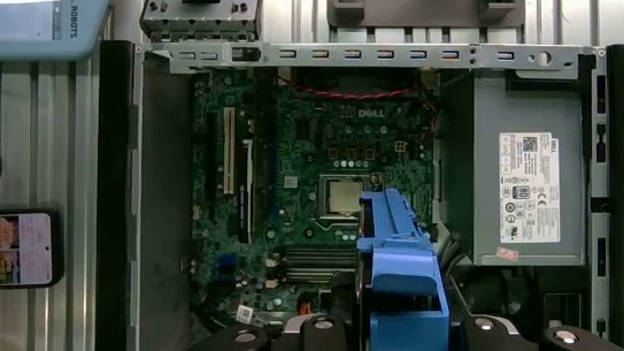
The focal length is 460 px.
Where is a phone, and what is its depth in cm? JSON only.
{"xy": [31, 254], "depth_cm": 45.9}
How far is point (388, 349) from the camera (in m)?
0.114
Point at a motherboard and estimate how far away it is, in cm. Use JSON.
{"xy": [290, 152], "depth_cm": 45.9}
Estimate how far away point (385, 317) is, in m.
0.115
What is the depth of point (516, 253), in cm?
31.9
